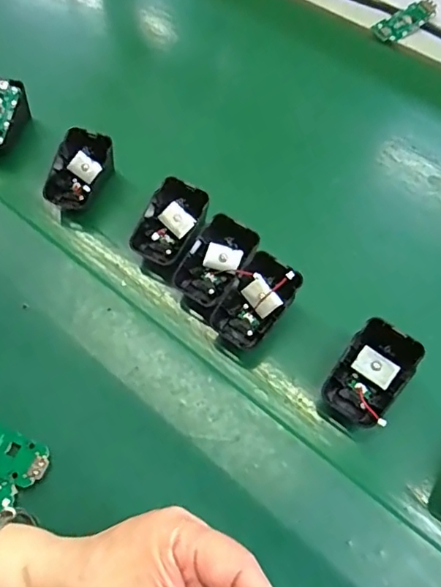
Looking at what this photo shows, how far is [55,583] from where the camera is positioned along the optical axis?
232 millimetres

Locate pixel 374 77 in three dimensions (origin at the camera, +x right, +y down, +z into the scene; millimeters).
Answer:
(172, -242, 588)

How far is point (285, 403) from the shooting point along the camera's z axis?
0.380 metres

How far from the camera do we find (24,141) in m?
0.511

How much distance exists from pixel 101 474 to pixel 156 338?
103 millimetres

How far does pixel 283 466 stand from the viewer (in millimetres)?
349

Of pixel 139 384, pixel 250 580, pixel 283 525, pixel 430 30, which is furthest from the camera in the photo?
pixel 430 30

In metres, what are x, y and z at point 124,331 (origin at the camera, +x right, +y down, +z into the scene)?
(-0.073, 0.029, 0.401)

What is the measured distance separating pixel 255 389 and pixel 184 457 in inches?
2.77

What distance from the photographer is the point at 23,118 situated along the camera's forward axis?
50.8 cm

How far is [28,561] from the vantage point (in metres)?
0.244

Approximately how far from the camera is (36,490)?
34.9 cm

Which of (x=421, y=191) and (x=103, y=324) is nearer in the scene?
(x=103, y=324)

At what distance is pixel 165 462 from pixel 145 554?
126 millimetres

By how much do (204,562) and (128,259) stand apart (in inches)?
10.72

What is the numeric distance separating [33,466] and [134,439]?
2.68 inches

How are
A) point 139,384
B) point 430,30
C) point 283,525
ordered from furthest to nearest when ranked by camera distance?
point 430,30, point 139,384, point 283,525

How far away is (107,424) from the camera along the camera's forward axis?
0.367 m

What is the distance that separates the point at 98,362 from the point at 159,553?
184 millimetres

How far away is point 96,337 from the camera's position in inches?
15.70

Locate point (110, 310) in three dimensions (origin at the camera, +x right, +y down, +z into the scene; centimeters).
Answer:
(-8.5, 1.3, 40.8)

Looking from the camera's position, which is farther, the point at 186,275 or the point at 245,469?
the point at 186,275

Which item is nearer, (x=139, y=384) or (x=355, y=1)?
(x=139, y=384)
